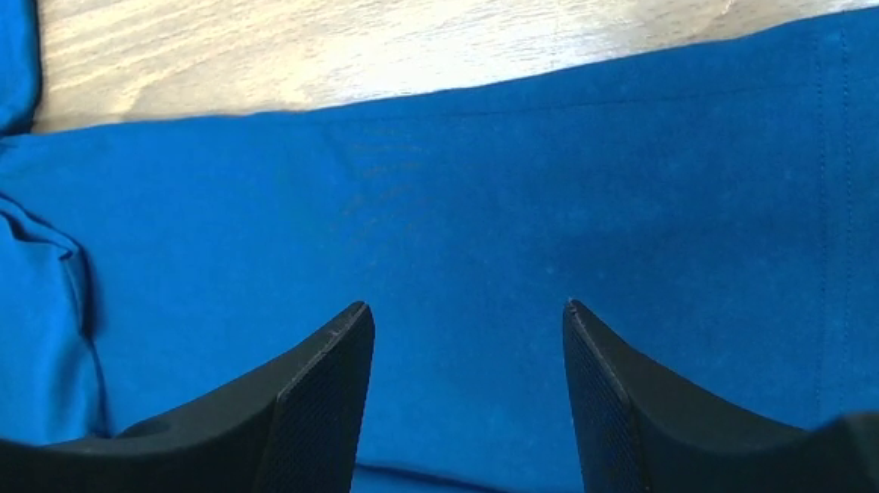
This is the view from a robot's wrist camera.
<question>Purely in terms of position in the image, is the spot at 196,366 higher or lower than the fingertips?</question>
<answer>Lower.</answer>
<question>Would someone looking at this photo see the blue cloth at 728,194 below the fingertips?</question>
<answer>No.</answer>
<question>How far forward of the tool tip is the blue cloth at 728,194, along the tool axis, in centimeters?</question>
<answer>4.0 cm.</answer>
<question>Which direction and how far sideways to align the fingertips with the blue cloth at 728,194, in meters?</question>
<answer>0.077 m right.</answer>
